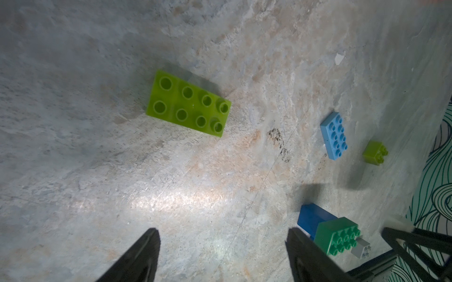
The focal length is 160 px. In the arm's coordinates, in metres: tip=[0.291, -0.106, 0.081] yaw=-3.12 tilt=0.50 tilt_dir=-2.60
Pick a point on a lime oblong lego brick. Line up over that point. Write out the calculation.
Lime oblong lego brick: pixel (182, 104)
Spot straight below the gripper: (191, 181)
Offset right in the picture: about -0.008 m
Offset up in the picture: about 0.071 m
Picture right, in the arm's axes = (cos(yaw), sin(yaw)) = (cos(-3.12), sin(-3.12)) = (-1.000, -0.022)
Picture up, in the arm's axes = (-sin(yaw), cos(yaw)) = (0.022, -1.000)
Move = offset right * picture right + offset up * picture up = -0.008 * (-1.000, -0.022) + 0.071 * (0.022, -1.000) = (0.010, -0.071) m
Target = tip + move = (0.291, -0.106) + (0.010, -0.071) = (0.301, -0.177) m
Length of the move = sqrt(0.010^2 + (-0.071)^2) = 0.072 m
Lined up before the move (within 0.02 m)? 0.072 >= 0.02, so no
